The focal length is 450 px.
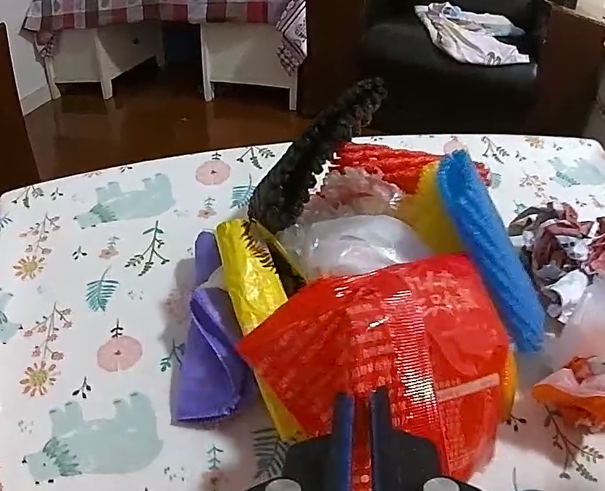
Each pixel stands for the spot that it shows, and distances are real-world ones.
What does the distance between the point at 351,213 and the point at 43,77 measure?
7.184 ft

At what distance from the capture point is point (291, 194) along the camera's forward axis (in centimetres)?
17.5

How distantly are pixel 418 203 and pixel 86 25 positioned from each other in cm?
187.7

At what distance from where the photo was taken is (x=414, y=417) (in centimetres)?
12.6

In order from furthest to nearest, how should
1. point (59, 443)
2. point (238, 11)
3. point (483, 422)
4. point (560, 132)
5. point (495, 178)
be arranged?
point (238, 11)
point (560, 132)
point (495, 178)
point (59, 443)
point (483, 422)

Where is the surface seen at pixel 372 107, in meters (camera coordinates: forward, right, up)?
(0.184, 0.029, 0.060)

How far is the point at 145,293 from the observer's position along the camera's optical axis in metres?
0.225

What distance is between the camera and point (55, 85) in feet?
5.981

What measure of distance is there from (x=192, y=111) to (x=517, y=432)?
1.635 metres

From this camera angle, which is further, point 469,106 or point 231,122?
point 231,122

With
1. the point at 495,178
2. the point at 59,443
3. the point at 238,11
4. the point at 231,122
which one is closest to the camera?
the point at 59,443

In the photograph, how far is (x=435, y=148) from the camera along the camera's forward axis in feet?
1.072

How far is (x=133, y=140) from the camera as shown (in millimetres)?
1444

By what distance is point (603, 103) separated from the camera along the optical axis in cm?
101.8

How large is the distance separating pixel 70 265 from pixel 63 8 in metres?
1.867

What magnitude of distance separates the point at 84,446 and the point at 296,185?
0.462 ft

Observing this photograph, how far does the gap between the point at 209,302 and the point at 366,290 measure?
72 mm

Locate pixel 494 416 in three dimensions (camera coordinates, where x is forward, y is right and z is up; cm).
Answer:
(13.6, 6.6, -5.9)

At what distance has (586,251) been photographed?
20.1cm

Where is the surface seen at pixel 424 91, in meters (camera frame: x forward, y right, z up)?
(1.249, 0.354, 0.469)

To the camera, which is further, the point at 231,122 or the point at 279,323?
the point at 231,122

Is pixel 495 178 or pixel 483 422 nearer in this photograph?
pixel 483 422

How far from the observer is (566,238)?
20.1 centimetres
